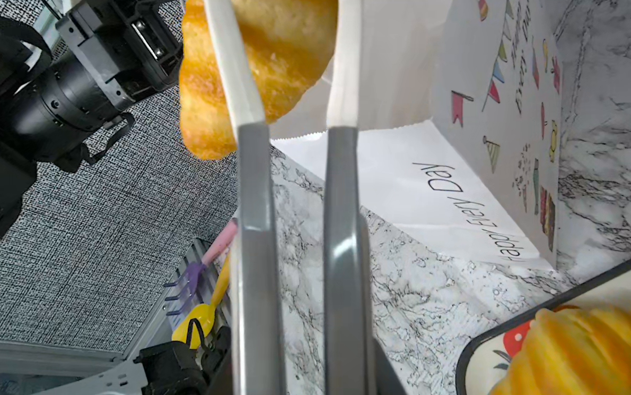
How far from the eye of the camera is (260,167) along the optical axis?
7.2cm

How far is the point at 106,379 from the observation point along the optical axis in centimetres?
41.6

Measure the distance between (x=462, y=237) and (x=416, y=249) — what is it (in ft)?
0.43

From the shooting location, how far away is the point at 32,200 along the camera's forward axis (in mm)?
575

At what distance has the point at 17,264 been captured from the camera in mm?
606

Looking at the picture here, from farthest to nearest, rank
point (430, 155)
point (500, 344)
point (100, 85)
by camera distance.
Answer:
1. point (500, 344)
2. point (100, 85)
3. point (430, 155)

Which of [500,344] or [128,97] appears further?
[500,344]

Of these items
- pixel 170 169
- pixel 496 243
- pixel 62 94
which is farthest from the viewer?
pixel 170 169

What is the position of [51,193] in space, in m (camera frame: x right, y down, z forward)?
(-0.437, -0.009, 0.585)

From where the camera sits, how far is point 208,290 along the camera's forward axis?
67.5 cm

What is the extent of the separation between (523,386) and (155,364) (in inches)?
15.44

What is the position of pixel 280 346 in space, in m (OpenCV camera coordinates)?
(-0.006, 0.025, 0.068)

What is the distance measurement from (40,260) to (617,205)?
80.8 centimetres

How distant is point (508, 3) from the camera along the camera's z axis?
0.22m

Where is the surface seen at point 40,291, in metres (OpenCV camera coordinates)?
(-0.490, 0.152, 0.647)

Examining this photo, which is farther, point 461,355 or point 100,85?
point 461,355

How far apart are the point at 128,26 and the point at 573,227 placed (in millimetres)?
410

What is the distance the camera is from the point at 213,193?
2.425 ft

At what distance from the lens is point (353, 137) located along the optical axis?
0.07 metres

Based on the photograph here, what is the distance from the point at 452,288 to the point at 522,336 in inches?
3.05

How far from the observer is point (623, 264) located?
0.30 m

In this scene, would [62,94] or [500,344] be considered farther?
[500,344]

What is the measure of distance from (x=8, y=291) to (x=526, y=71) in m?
0.81
